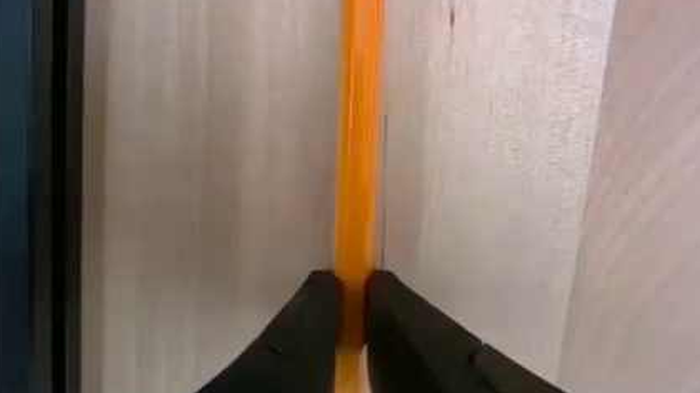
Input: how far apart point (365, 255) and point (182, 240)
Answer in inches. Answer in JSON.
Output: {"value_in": 1.2}
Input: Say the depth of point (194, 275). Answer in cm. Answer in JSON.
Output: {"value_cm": 9.0}
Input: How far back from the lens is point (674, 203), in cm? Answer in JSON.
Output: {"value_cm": 9.4}
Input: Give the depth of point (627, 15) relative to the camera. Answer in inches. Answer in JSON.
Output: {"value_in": 3.5}
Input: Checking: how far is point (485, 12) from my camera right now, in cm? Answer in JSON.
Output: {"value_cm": 8.7}
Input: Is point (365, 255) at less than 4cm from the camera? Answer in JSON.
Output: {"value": false}
